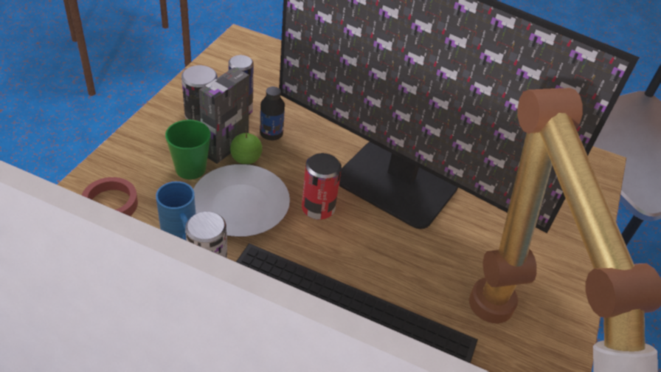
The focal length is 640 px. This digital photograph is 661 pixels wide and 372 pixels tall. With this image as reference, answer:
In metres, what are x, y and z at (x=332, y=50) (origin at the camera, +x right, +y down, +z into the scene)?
(0.004, -0.257, 1.221)

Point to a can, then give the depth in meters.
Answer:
(321, 185), 1.170 meters

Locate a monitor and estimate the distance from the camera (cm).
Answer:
(440, 94), 113.4 cm

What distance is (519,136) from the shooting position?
1089 millimetres

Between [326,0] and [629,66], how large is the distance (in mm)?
524

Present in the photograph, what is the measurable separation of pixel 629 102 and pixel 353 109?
1142 millimetres

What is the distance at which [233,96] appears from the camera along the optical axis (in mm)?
1250

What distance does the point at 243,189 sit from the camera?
1.274m

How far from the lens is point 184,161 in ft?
4.059

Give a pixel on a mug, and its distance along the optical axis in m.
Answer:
(175,215), 1.109 m

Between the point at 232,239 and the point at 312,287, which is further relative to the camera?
the point at 232,239

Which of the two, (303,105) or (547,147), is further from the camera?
(303,105)

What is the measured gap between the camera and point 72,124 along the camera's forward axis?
2353mm

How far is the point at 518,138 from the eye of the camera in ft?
3.584

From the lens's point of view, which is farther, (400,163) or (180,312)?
(400,163)

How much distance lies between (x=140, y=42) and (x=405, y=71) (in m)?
1.901

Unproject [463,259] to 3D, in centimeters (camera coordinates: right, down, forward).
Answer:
(25.0, 13.8, 120.9)

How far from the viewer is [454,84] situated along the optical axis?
110.4 cm

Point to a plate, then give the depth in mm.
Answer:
(243, 198), 1258 mm

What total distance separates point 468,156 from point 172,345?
720 millimetres

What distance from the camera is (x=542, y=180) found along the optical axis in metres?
0.946
